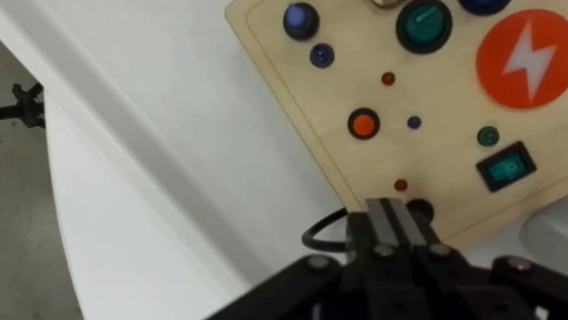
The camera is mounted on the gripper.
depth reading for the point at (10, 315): 48 in
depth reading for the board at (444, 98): 8 in
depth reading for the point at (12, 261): 46 in
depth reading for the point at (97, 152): 11 in
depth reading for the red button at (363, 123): 8 in
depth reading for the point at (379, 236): 5 in
